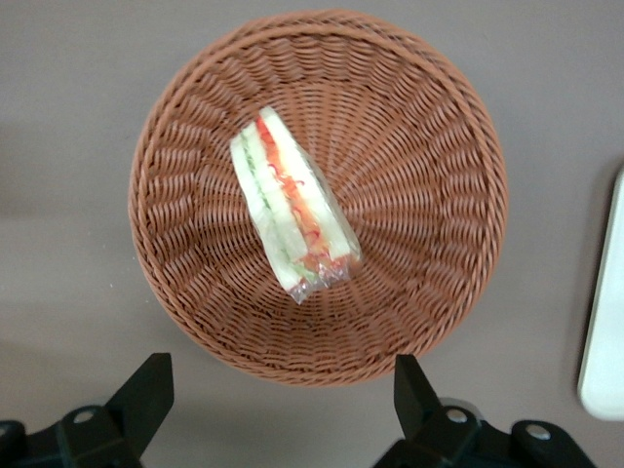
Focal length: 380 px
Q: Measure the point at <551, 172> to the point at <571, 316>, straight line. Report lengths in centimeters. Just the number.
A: 14.4
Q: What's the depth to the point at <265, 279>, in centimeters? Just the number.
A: 34.3
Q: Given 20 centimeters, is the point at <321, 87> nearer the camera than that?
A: No
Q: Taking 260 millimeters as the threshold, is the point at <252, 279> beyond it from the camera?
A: Yes
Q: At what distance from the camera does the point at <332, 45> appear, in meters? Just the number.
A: 0.275
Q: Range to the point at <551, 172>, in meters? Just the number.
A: 0.340
